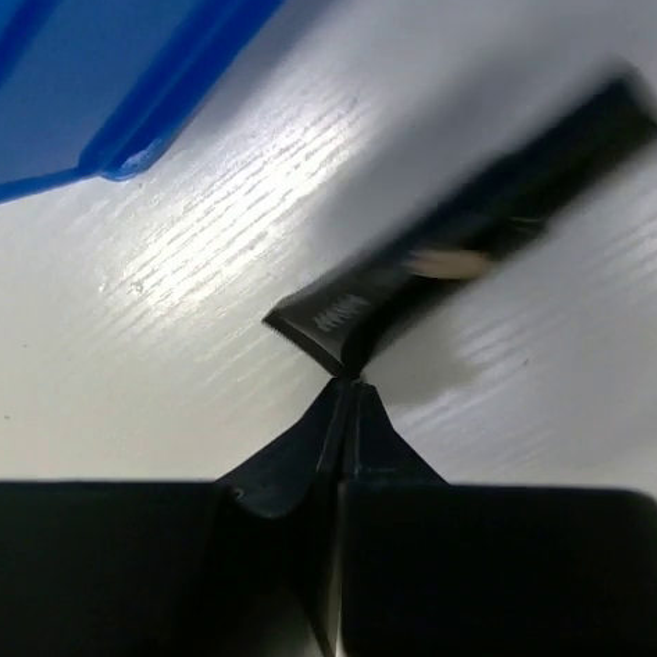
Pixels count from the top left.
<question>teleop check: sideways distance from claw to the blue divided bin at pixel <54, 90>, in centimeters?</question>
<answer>Approximately 3.5 centimeters to the left.</answer>
